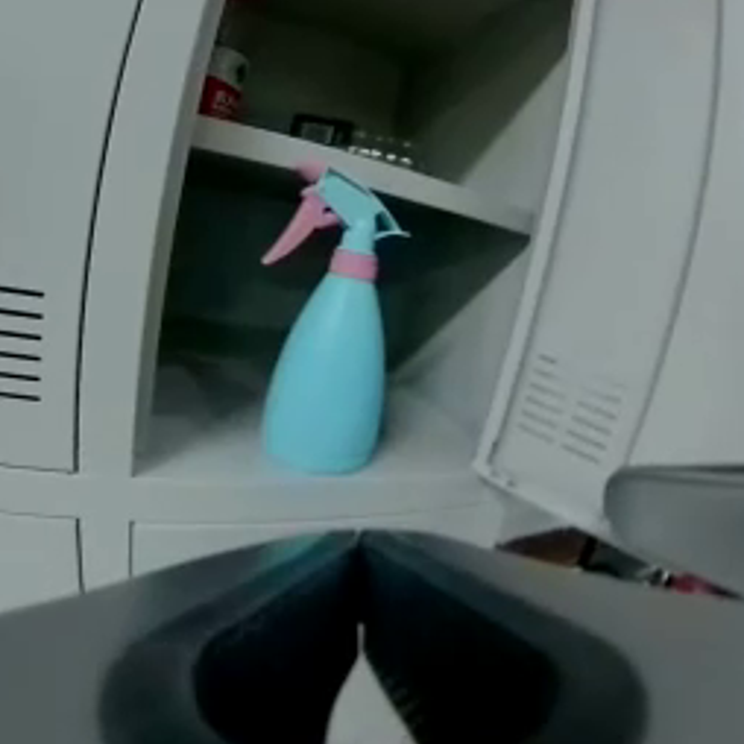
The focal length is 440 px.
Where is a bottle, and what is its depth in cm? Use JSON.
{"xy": [338, 341], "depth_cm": 28.0}
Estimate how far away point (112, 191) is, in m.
0.193
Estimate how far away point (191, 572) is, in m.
0.078
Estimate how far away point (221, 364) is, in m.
0.453
